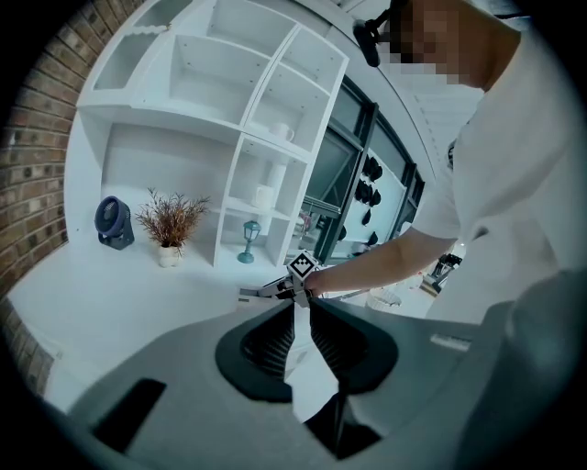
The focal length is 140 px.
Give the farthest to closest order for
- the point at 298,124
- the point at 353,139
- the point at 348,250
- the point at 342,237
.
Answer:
the point at 348,250 → the point at 342,237 → the point at 353,139 → the point at 298,124

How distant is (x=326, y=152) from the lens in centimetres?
128.4

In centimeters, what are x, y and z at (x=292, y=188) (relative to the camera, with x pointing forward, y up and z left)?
(60.4, 19.7, 2.1)

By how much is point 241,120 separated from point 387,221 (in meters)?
2.722

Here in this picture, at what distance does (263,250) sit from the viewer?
749 mm

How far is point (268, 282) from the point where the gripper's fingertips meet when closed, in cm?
45.0

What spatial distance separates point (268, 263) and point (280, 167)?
52.4 cm

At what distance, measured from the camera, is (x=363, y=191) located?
5.433 feet

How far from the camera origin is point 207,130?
0.411 m

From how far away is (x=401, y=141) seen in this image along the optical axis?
1738 mm

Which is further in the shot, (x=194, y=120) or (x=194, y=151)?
(x=194, y=151)

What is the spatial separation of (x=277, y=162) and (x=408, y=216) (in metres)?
3.320

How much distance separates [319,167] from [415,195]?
2.836 metres

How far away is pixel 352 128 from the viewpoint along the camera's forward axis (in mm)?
1342

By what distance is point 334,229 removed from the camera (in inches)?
63.20

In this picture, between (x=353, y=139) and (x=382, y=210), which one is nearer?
(x=353, y=139)

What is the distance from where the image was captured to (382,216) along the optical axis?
85.70 inches

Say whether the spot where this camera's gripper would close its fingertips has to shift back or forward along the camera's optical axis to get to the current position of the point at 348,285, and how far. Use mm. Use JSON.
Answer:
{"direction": "forward", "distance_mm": 247}

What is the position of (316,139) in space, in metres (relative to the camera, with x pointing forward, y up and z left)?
(0.504, 0.385, -0.083)

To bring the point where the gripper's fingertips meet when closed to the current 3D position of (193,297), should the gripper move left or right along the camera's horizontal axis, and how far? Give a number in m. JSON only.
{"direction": "left", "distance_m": 0.308}

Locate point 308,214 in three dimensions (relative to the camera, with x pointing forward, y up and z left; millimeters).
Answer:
(1474, 196, -128)

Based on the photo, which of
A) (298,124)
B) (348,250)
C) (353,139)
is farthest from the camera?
(348,250)

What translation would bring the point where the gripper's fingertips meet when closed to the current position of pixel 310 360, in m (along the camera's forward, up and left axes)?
(0.250, -0.370, -0.037)

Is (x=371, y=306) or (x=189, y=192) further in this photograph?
(x=371, y=306)

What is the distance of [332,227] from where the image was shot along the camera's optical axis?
5.335 ft

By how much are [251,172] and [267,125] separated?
0.260 meters

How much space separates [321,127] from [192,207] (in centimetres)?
58.2
